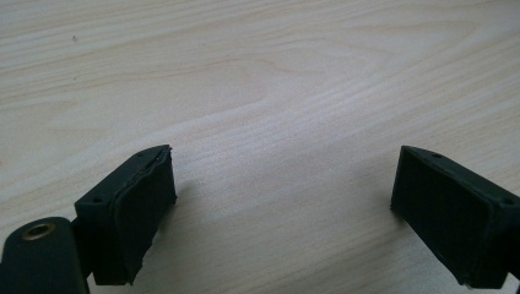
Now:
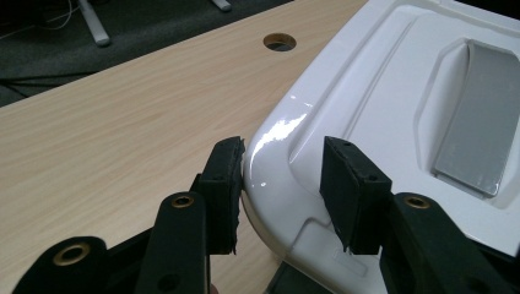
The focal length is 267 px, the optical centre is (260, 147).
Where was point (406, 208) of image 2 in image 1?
on the gripper
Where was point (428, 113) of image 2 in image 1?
out of view
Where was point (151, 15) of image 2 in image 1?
out of view
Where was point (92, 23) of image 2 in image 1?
out of view
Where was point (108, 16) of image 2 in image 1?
out of view
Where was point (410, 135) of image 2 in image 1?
out of view
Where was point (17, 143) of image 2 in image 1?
out of view
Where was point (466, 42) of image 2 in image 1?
out of view
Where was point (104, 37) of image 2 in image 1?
out of view
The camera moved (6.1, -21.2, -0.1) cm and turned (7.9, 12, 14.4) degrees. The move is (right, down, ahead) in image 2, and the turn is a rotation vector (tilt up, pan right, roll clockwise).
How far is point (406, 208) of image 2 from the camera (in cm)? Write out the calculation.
In image 1: it moves with the camera, so can't triangulate
Estimated depth ≈ 6.4 cm
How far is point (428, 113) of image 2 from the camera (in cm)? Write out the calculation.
In image 1: out of view, so can't triangulate
Estimated depth ≈ 13.0 cm
